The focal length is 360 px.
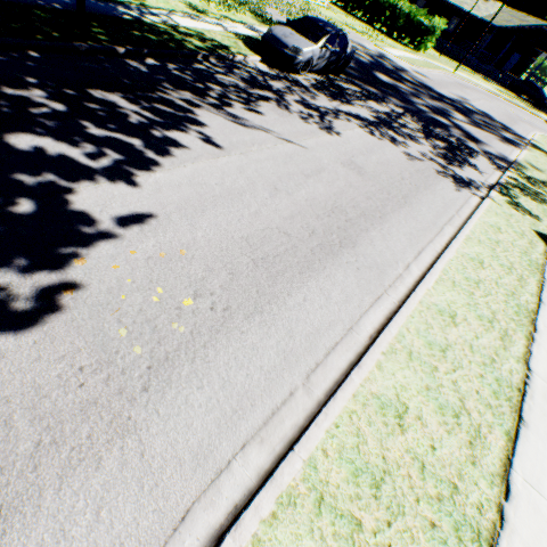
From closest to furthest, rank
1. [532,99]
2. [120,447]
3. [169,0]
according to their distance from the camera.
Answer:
[120,447], [169,0], [532,99]

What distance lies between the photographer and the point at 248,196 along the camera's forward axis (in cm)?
670

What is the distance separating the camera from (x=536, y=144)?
23385mm

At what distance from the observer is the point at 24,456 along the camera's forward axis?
9.38 ft

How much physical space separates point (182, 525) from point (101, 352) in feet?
5.67

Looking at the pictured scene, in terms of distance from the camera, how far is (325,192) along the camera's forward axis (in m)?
8.07

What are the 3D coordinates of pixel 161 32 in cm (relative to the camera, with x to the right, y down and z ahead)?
(-342, -734, 1046)

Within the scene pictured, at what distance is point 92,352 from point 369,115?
1316 cm

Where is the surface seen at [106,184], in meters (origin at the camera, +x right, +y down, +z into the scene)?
(-2.56, -1.37, 5.30)

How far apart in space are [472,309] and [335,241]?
9.17 ft

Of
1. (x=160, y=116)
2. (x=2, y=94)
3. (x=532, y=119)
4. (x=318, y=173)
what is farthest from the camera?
(x=532, y=119)

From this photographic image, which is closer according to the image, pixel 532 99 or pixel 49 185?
pixel 49 185

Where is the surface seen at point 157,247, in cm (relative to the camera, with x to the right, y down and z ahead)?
(-161, -36, 491)

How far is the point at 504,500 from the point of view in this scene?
4.56 m

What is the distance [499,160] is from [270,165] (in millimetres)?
13932

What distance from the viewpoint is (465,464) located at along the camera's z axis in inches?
183

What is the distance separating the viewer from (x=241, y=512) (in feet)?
10.8

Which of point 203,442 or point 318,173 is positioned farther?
point 318,173

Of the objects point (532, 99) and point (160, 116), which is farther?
point (532, 99)

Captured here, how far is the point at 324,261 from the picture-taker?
6.35 meters

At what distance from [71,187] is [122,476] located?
385 centimetres

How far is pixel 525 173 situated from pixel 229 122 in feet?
47.5

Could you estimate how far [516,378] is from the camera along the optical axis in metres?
6.23
